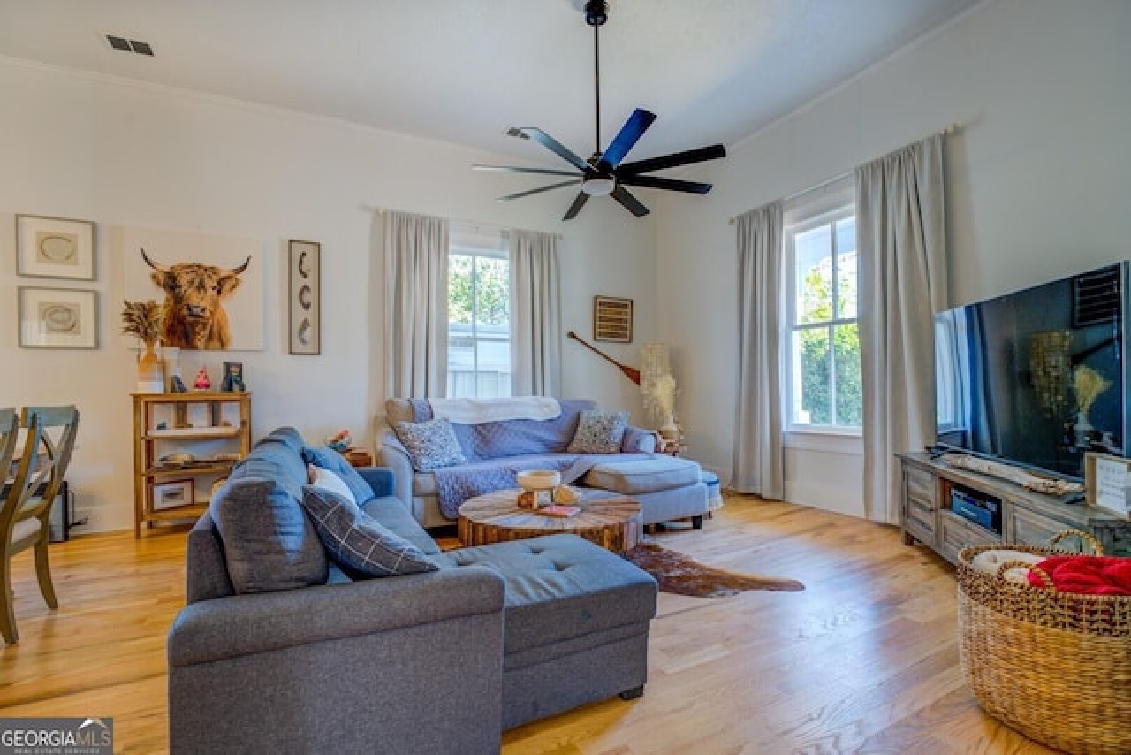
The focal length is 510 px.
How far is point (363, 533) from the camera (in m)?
1.342
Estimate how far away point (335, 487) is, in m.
2.065
